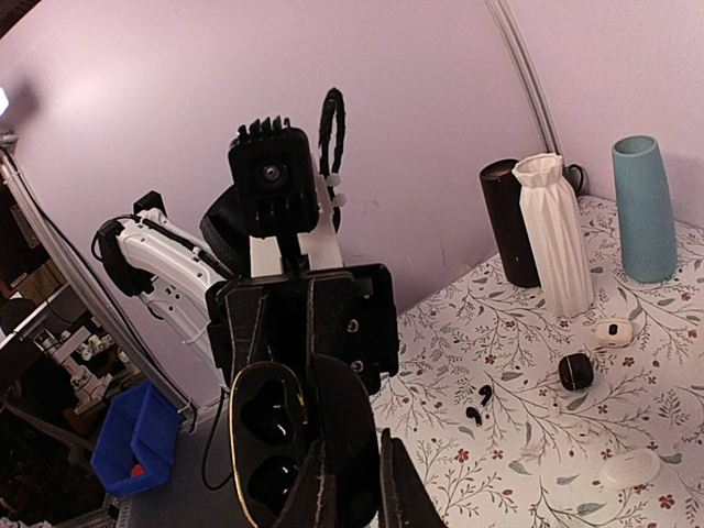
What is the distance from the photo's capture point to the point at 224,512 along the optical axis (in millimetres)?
484

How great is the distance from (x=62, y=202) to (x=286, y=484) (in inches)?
29.19

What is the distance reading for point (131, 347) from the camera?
0.675 meters

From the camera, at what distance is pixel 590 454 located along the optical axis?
1.055 feet

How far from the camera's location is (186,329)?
0.464 meters

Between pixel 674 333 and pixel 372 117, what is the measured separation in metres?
0.619

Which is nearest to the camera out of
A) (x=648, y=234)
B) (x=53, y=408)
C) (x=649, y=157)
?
(x=649, y=157)

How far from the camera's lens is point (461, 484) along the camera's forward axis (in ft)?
1.240

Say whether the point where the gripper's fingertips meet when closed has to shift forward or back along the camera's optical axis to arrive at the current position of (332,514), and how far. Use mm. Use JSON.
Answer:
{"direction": "back", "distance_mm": 34}

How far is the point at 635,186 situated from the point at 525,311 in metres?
0.268

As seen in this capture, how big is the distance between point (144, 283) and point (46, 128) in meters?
0.433

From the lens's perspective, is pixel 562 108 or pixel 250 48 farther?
pixel 562 108

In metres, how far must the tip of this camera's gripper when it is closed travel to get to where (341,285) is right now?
0.090

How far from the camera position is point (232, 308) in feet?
0.536

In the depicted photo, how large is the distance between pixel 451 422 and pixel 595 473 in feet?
0.685

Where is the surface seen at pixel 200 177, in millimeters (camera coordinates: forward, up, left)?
(631, 152, 276)

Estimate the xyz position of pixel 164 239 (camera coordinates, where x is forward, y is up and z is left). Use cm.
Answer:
(36.8, 2.4, 20.3)

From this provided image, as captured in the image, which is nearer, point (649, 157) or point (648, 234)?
point (649, 157)

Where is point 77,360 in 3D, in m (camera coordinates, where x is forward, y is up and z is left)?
(1.051, -0.348, 0.978)

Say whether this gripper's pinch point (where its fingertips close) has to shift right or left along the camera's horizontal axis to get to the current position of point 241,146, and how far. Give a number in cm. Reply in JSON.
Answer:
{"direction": "left", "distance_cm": 4.9}

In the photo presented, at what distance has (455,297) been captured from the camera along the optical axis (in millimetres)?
698

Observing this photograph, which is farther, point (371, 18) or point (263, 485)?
point (371, 18)

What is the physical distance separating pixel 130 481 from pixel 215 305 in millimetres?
641

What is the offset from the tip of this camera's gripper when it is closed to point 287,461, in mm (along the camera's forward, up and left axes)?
(6, -6, 21)

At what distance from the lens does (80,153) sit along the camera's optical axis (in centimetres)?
55.3

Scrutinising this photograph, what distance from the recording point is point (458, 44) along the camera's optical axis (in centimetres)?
65.8

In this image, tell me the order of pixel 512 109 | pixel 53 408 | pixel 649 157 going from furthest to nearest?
1. pixel 53 408
2. pixel 512 109
3. pixel 649 157
